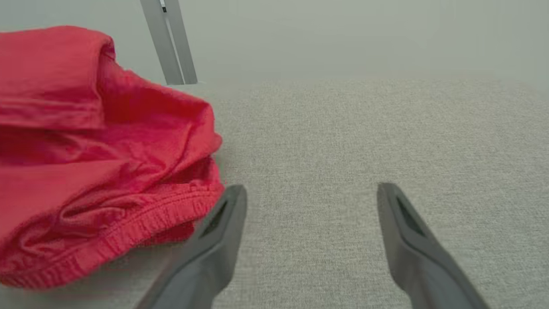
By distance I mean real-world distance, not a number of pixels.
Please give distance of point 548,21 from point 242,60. Measured point to point, point 548,21 and point 242,60 are 70.4 centimeters apart.
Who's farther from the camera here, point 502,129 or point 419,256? For point 502,129 versus point 419,256, the deeper object is point 502,129.
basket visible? No.
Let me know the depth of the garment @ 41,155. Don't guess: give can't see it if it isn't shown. The distance from the camera to the garment @ 41,155 is 21.5 centimeters.
